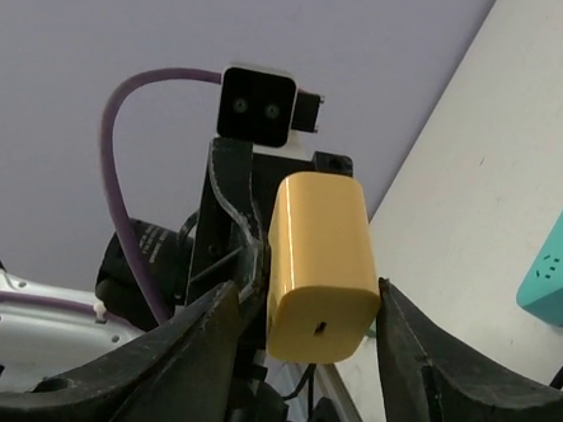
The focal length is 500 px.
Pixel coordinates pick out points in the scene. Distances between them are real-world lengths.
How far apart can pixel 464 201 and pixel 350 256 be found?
0.45 meters

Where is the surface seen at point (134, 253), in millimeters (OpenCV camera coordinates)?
(-82, 24, 287)

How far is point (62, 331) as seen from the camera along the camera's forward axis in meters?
0.38

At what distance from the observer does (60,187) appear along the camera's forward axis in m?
0.73

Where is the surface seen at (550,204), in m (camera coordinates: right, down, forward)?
(0.231, -0.006, 0.410)

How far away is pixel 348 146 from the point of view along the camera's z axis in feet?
2.52

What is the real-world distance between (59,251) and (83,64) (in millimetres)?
264

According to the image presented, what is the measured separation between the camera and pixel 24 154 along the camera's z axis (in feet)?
2.34

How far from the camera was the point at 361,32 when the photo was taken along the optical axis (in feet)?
2.44

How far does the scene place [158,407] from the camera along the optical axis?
8.1cm

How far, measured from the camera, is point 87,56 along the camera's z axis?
0.70m

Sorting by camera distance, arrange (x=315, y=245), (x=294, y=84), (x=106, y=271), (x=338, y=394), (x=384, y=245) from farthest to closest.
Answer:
(x=384, y=245) → (x=338, y=394) → (x=106, y=271) → (x=294, y=84) → (x=315, y=245)

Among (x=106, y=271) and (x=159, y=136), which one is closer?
(x=106, y=271)

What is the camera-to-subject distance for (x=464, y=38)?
764 mm

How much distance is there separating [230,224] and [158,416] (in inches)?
6.31

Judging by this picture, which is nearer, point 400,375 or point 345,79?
point 400,375

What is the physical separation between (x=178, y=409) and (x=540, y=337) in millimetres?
337

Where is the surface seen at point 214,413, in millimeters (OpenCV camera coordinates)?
(-16, 48, 117)

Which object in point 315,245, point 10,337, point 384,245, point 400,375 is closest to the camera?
point 400,375

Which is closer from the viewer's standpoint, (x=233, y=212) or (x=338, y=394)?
(x=233, y=212)

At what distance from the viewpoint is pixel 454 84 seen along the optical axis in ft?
2.42

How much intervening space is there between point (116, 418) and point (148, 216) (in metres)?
0.70

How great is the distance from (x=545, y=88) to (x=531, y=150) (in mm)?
81
